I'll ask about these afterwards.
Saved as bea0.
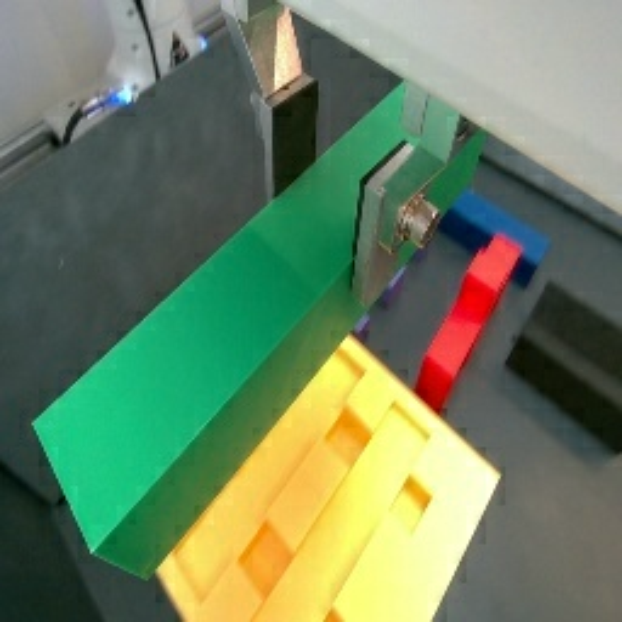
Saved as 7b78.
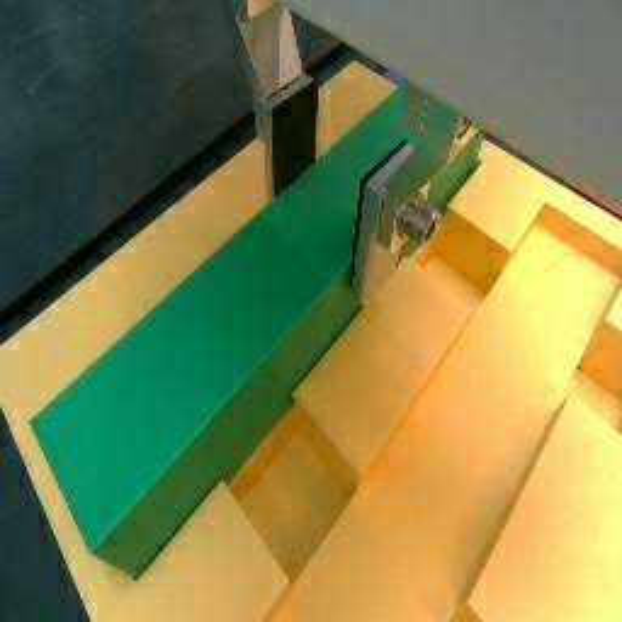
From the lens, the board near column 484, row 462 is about 13.6 cm away.
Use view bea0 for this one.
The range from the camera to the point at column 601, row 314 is 40.4 cm.
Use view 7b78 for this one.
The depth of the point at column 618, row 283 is 16.8 cm.
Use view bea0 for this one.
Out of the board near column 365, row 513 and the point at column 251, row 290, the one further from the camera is the board near column 365, row 513.
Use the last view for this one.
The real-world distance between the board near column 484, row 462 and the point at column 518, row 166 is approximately 11.8 cm.
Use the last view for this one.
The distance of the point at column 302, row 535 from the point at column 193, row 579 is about 4.2 cm.
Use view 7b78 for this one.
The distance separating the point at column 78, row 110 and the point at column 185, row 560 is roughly 22.5 cm.
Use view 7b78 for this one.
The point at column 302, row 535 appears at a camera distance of 14.1 cm.
